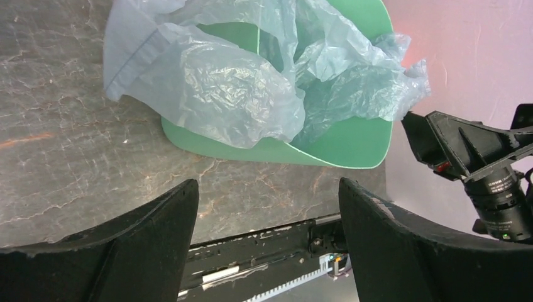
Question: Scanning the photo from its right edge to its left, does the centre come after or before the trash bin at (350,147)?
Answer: after

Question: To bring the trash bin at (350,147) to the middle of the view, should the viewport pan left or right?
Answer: right

